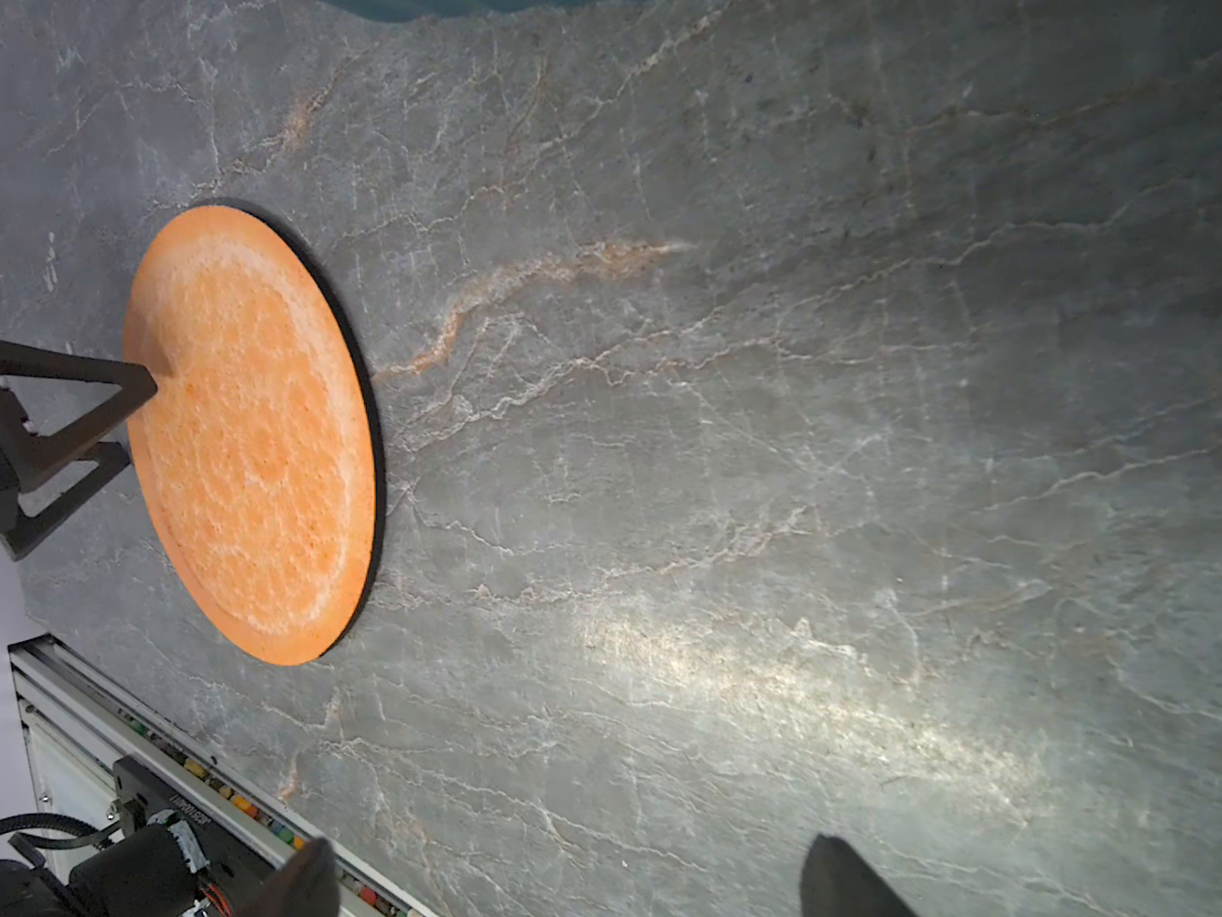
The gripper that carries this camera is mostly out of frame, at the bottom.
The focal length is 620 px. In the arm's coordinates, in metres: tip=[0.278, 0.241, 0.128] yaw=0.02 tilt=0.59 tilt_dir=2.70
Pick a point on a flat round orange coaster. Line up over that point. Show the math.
Flat round orange coaster: at (254, 438)
Where the gripper would land: (762, 635)
Gap right in the image ~ -0.250 m
Gap up in the image ~ 0.047 m
Image right, in the arm's axes = (cos(yaw), sin(yaw)) = (cos(0.02), sin(0.02)) = (1.000, 0.020)
Image up, in the arm's axes = (-sin(yaw), cos(yaw)) = (-0.020, 1.000)
Move = gap right * image right + gap up * image up = -0.250 * (1.000, 0.020) + 0.047 * (-0.020, 1.000) = (-0.251, 0.042) m
Target = tip + move = (0.278, 0.241) + (-0.251, 0.042) = (0.027, 0.283) m
Length of the move = sqrt((-0.251)**2 + 0.042**2) = 0.254 m
Lined up to begin with (within 0.02 m)? 0.254 >= 0.02, so no
